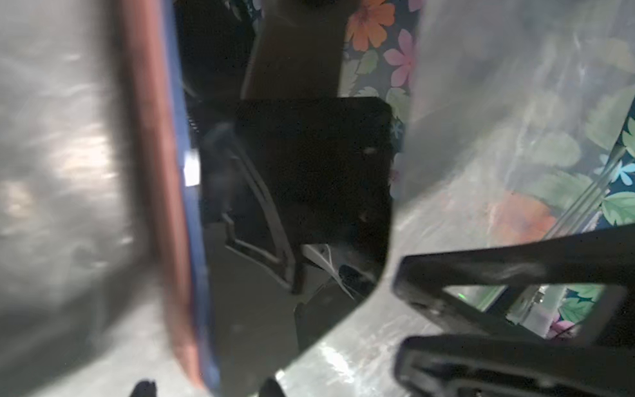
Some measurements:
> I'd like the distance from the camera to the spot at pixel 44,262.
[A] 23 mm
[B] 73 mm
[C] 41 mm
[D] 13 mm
[B] 73 mm
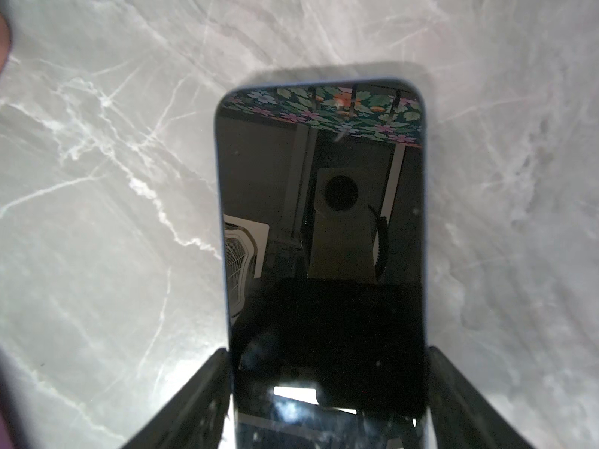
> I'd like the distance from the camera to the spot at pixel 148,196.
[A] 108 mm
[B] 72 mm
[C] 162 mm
[A] 108 mm
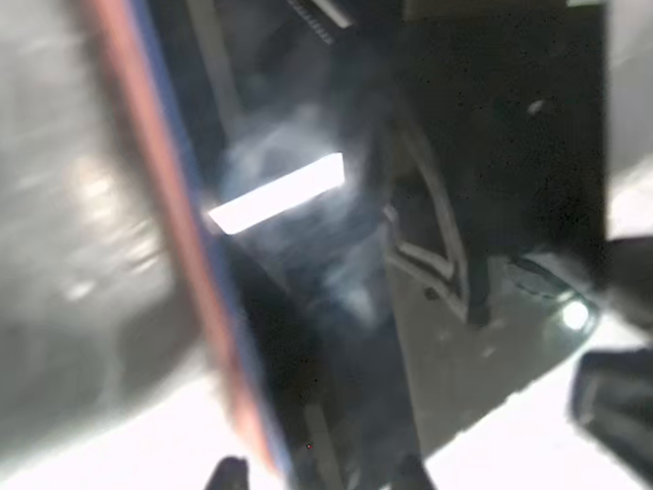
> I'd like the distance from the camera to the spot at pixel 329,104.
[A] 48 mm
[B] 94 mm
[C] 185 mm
[B] 94 mm
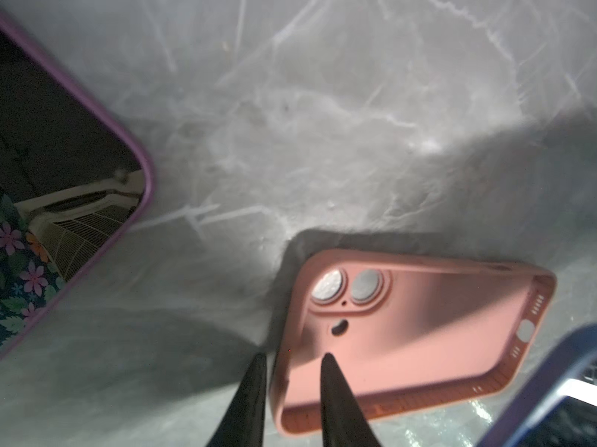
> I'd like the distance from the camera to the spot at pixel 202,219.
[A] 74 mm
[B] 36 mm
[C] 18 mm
[A] 74 mm
